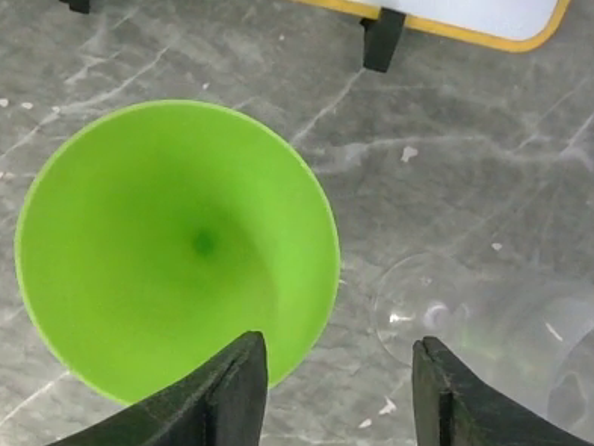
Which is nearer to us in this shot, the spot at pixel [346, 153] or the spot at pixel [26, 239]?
the spot at pixel [26, 239]
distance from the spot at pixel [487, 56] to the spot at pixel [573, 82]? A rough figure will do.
2 inches
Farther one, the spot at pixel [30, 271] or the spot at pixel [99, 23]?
the spot at pixel [99, 23]
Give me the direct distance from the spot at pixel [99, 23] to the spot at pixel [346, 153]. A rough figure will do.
6 inches
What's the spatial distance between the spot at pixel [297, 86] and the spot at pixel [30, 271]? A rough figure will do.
8 inches
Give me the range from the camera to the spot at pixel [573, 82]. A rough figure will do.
14 inches
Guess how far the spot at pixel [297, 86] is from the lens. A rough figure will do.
13 inches
